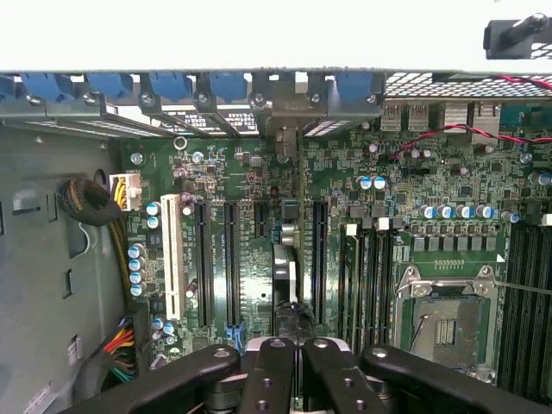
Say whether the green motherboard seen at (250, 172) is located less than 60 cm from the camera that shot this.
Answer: yes
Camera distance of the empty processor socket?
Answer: Roughly 25.0 cm.
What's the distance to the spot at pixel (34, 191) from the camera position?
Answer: 15.6 cm.
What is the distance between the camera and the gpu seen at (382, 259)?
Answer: No gpu in view, so I can't say.
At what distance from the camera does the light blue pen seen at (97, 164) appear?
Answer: The camera can't see the light blue pen from here.
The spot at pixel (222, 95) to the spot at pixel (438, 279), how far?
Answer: Somewhere around 20.7 cm.
